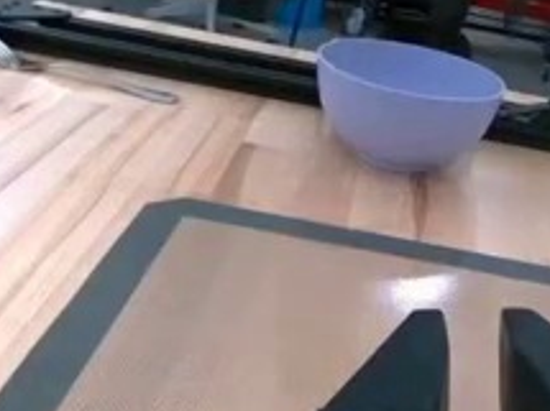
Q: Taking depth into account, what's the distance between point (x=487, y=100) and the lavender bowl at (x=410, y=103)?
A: The direct distance between point (x=487, y=100) and the lavender bowl at (x=410, y=103) works out to 6.2 cm.
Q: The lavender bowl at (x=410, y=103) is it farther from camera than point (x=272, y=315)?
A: Yes.
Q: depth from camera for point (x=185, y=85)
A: From where the picture was taken, point (x=185, y=85) is about 75.7 cm away.
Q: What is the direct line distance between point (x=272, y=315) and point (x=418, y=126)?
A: The straight-line distance between point (x=272, y=315) and point (x=418, y=126) is 22.9 cm.
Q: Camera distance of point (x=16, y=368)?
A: Looking through the camera, point (x=16, y=368) is about 38.1 cm away.
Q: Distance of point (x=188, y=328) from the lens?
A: Relative to the camera, point (x=188, y=328) sits at a depth of 42.3 cm.
